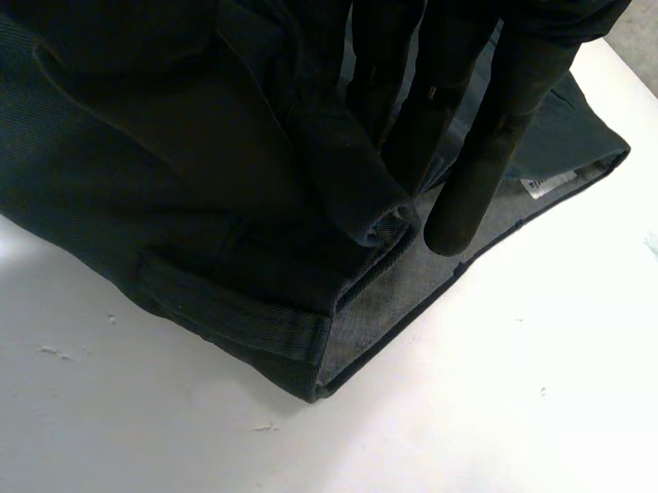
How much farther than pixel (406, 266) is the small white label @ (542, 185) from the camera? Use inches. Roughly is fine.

4in.

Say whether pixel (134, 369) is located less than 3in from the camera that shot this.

No

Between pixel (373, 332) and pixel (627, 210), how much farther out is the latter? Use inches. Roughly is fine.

Roughly 7in farther from the camera.

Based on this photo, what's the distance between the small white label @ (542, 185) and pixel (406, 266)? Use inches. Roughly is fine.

Just about 6in.

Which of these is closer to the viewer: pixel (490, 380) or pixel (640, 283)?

Going with pixel (490, 380).

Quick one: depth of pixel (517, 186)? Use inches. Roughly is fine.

10in or so.

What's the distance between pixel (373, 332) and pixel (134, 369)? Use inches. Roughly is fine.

That's roughly 3in.

